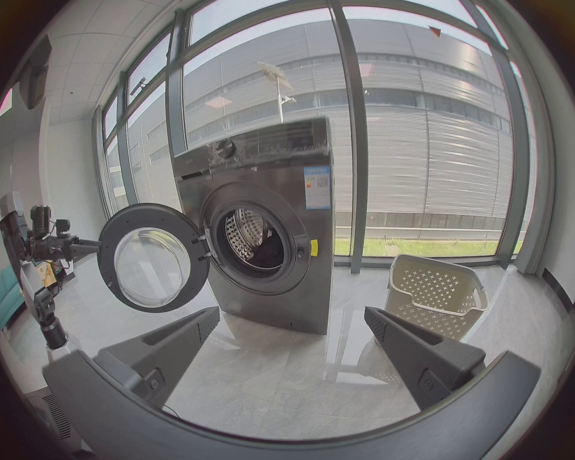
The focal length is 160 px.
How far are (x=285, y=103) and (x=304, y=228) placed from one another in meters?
0.921

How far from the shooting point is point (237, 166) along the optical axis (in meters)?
0.419

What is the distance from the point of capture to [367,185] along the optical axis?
79.0 centimetres

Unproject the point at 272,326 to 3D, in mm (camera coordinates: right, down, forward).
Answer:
(-75, 476, 693)

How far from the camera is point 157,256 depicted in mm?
462

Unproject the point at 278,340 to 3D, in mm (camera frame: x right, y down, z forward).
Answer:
(-46, 513, 629)

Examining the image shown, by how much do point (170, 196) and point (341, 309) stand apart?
1.950 m

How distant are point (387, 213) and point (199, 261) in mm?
1103

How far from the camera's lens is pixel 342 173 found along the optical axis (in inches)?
36.34

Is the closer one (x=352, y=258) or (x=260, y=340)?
(x=260, y=340)

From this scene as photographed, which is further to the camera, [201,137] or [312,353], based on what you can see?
[201,137]

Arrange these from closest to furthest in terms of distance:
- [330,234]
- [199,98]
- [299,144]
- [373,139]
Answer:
[299,144], [330,234], [373,139], [199,98]

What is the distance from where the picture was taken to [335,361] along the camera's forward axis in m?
0.501

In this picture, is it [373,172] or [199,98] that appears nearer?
[373,172]

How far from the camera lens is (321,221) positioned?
42.0cm

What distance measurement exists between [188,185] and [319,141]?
0.479 meters

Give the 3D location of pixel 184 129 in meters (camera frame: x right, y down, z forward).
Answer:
(-0.960, -0.928, 1.117)

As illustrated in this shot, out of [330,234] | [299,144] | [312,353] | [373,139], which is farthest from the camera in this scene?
[373,139]

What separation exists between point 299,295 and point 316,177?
0.417 meters

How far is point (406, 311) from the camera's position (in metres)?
0.401

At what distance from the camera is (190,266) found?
0.546 m

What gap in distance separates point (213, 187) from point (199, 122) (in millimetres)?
1105

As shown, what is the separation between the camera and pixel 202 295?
0.934 metres
